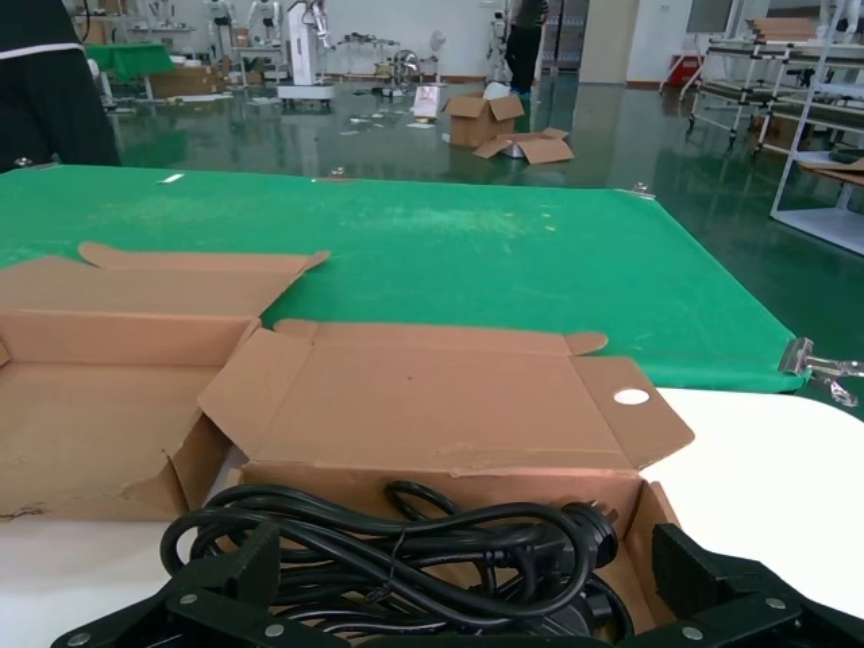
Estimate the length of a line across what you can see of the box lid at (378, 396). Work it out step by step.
Real span ~ 31.2 cm
Opposite edges: (206, 388), (670, 410)
Apparent span = sqrt((670 - 206)**2 + (410 - 388)**2) = 465 px
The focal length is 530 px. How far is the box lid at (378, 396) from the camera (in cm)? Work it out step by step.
Distance from the camera = focal length * real span / apparent span = 530 * 31.2 / 465 = 35.6 cm
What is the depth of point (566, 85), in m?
6.79
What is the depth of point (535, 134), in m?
3.81
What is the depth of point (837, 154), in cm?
262.0
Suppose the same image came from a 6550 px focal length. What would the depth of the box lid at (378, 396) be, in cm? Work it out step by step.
Distance from the camera = focal length * real span / apparent span = 6550 * 31.2 / 465 = 439.5 cm
